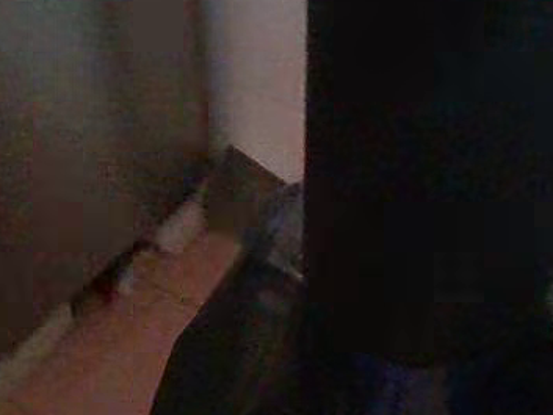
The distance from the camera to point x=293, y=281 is 2.8 inches.
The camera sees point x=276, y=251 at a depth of 2.8 inches.
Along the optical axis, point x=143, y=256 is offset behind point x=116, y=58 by 9.9 inches.
